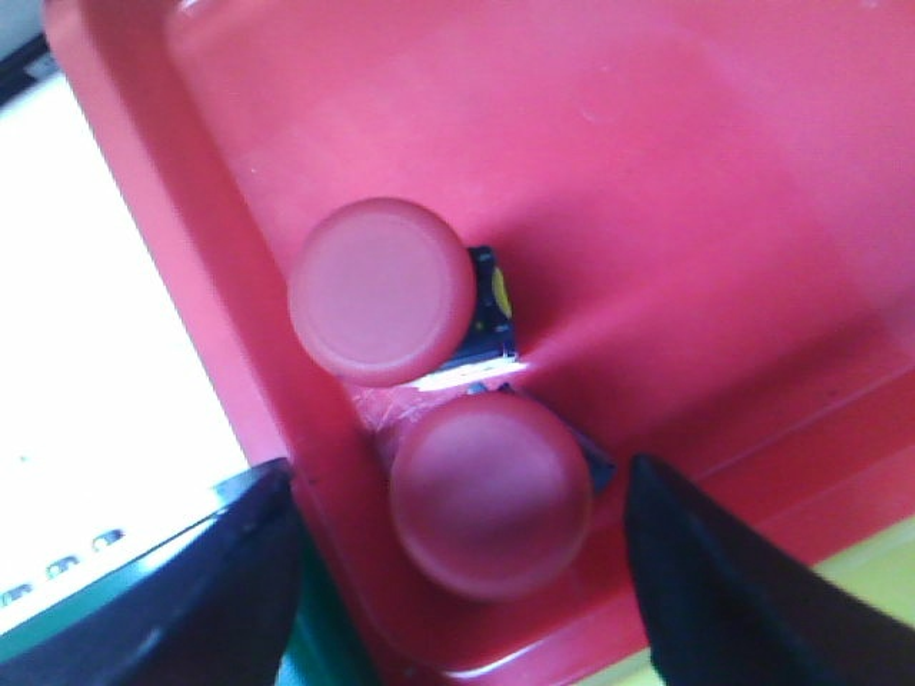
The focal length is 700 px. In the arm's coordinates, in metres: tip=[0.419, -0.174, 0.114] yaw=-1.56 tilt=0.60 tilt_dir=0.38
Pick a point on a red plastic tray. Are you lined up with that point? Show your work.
Red plastic tray: pixel (684, 175)
Going straight down, the gripper lands at: (473, 516)
Gap right in the image ≈ 0.047 m
Gap up in the image ≈ 0.085 m
Image right, in the arm's axes = (cos(yaw), sin(yaw)) = (cos(-1.56), sin(-1.56)) = (0.011, -1.000)
Image up, in the arm's axes = (-sin(yaw), cos(yaw)) = (1.000, 0.011)
Move = gap right × image right + gap up × image up = 0.047 × (0.011, -1.000) + 0.085 × (1.000, 0.011) = (0.086, -0.046) m
Target = tip + move = (0.419, -0.174) + (0.086, -0.046) = (0.505, -0.220) m
Distance to move = √(0.086² + (-0.046)²) = 0.098 m
Lined up (within 0.02 m)? 0.098 ≥ 0.02, so no
